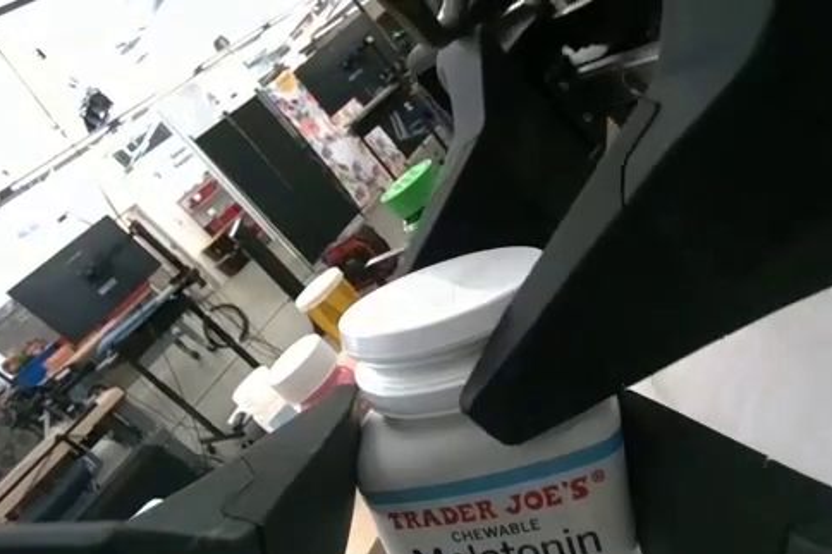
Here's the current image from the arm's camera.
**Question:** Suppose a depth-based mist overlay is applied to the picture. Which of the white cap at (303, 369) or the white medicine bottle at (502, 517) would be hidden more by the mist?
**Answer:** The white cap

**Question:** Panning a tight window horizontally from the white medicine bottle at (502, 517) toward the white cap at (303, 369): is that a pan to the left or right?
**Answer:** Left

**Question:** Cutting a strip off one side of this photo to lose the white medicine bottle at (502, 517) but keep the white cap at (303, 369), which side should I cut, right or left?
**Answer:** Right

